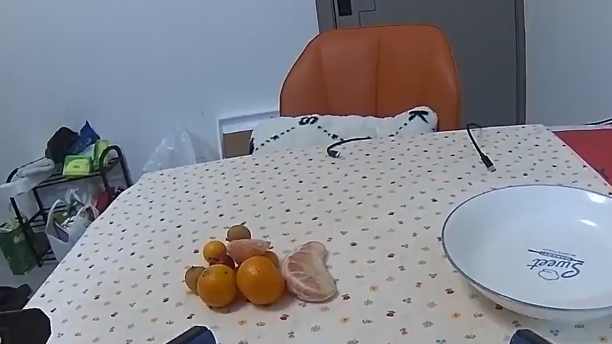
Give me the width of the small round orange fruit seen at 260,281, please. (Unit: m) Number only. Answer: 0.044
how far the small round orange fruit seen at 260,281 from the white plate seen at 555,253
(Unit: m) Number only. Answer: 0.272
